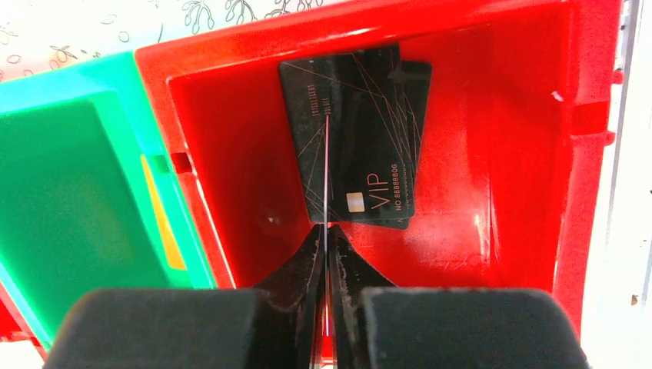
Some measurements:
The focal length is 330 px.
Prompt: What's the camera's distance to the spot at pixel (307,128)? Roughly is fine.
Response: about 17 centimeters

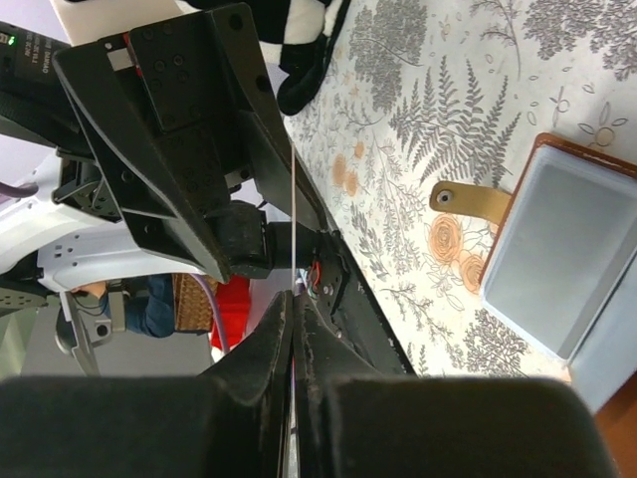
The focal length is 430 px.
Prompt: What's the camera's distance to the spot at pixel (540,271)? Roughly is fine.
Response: about 23 centimeters

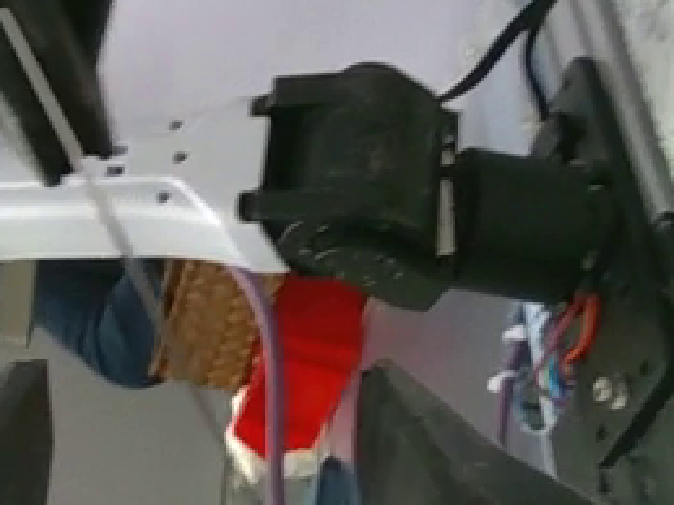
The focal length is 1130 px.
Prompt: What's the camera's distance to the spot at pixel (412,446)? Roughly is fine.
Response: about 11 centimeters

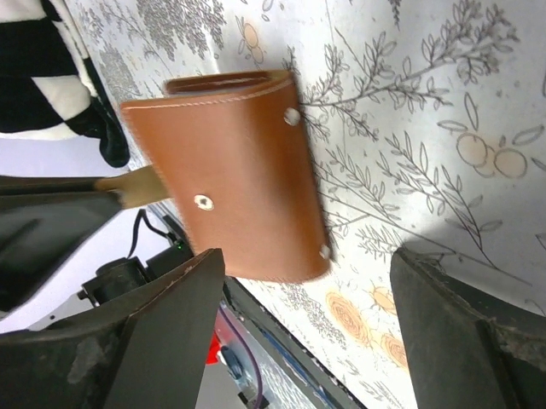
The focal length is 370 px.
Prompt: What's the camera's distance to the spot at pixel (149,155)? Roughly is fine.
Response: about 18 centimeters

